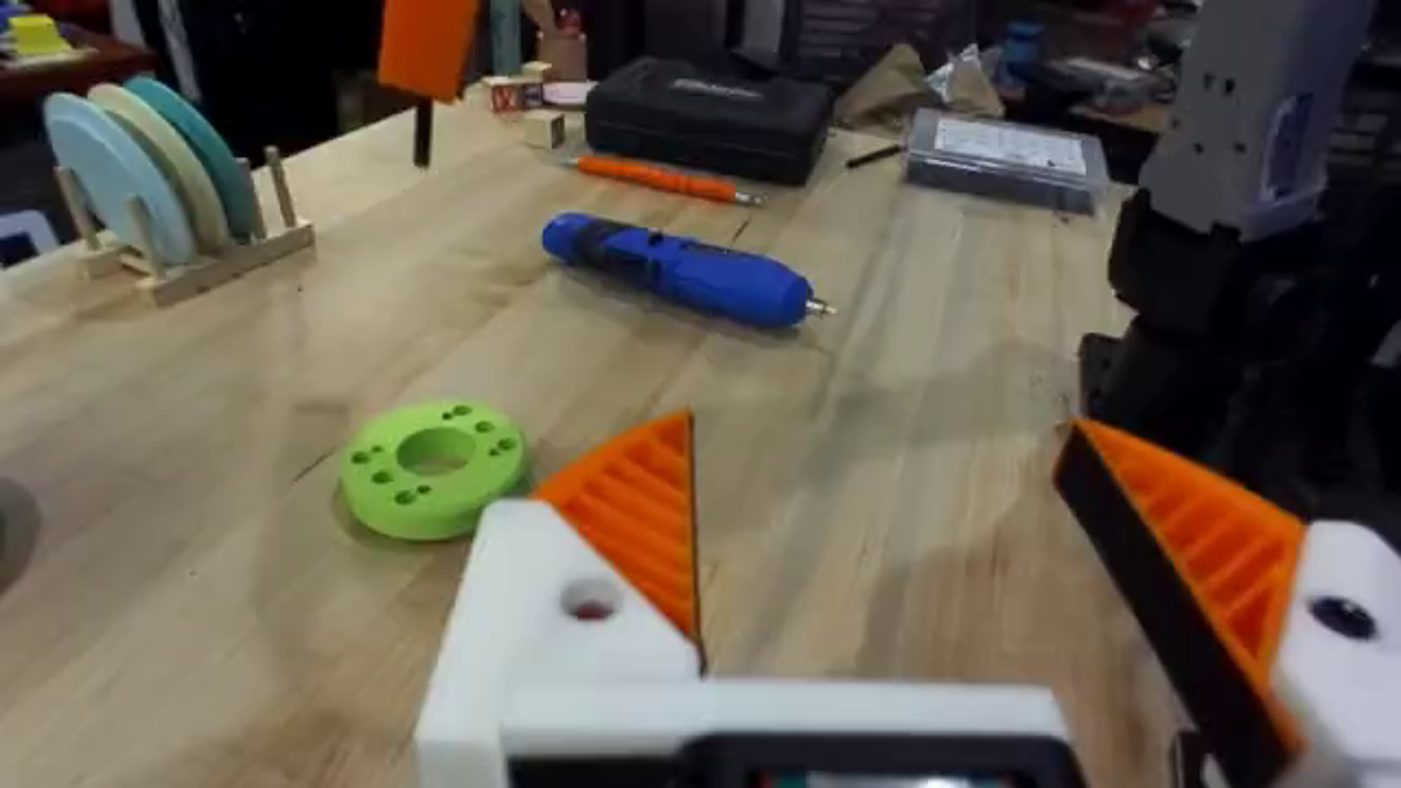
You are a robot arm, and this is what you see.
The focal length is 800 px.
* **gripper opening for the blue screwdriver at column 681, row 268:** 48 mm.
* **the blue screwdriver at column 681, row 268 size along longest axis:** 221 mm.
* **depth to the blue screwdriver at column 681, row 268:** 555 mm.
